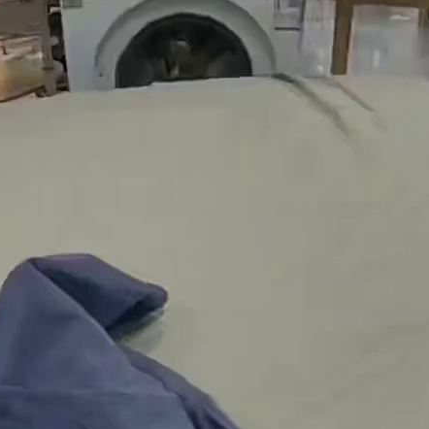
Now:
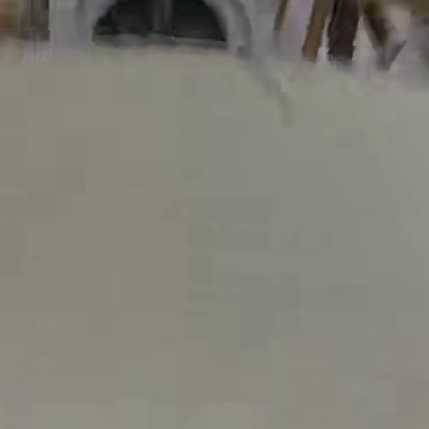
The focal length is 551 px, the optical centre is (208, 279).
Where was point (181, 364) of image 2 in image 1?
[298, 423]
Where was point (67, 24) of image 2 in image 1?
[87, 74]
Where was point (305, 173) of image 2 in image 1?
[377, 187]
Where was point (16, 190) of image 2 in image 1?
[65, 246]
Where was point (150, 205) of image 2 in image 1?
[220, 243]
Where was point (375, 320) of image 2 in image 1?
out of view
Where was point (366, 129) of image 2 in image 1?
[424, 134]
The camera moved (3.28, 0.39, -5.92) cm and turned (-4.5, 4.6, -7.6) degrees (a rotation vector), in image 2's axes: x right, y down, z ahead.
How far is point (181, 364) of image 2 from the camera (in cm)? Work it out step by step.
In image 1: (298, 423)
Lens distortion: too large to triangulate
Depth ≈ 35.6 cm
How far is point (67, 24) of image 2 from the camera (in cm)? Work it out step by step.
In image 1: (87, 74)
Lens distortion: too large to triangulate
Depth ≈ 129.2 cm
